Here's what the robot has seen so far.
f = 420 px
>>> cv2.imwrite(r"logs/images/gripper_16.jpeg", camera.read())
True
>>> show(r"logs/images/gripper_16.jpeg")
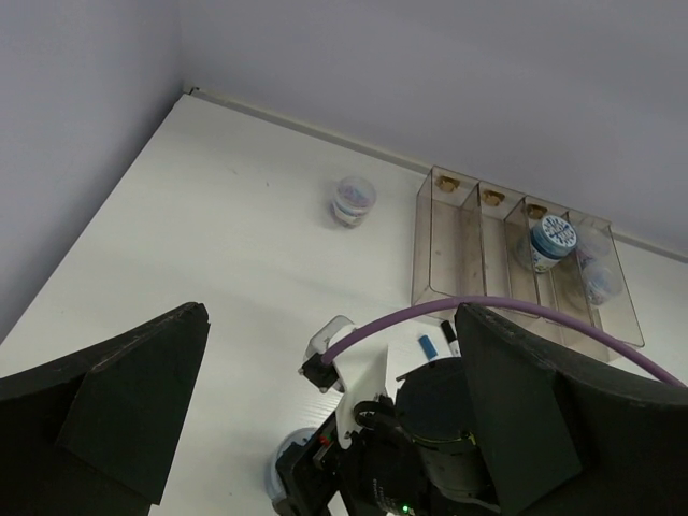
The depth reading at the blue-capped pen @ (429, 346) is 53.5 centimeters.
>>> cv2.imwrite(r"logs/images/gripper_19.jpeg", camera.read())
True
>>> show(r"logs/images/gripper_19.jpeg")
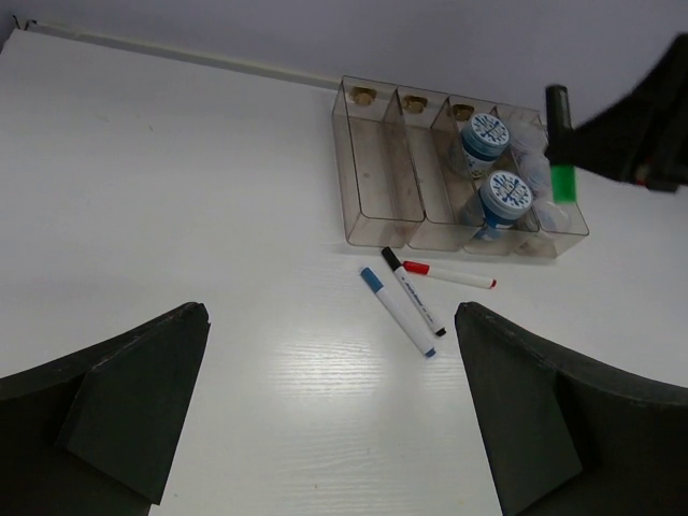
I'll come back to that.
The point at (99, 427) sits 8.7 centimeters from the camera.
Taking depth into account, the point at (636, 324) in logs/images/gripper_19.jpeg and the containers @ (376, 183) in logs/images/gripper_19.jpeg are 40.5 centimeters apart.
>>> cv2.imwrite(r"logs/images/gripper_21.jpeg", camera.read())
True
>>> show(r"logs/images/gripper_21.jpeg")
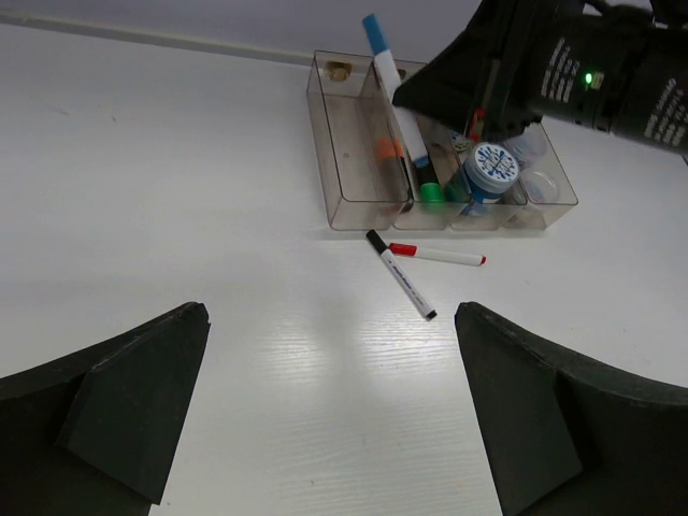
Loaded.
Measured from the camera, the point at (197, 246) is 43.4 centimeters away.
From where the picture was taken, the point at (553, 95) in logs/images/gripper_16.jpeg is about 62.2 centimeters away.
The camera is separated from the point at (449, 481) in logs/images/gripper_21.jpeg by 39.3 centimeters.
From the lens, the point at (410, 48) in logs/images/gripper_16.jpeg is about 60.8 centimeters away.
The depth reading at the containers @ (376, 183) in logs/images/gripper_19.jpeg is 56.7 centimeters.
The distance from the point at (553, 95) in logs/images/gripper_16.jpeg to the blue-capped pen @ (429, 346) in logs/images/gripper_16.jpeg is 42.0 centimeters.
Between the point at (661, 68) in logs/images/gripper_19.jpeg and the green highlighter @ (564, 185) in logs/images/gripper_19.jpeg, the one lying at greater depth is the green highlighter @ (564, 185) in logs/images/gripper_19.jpeg.
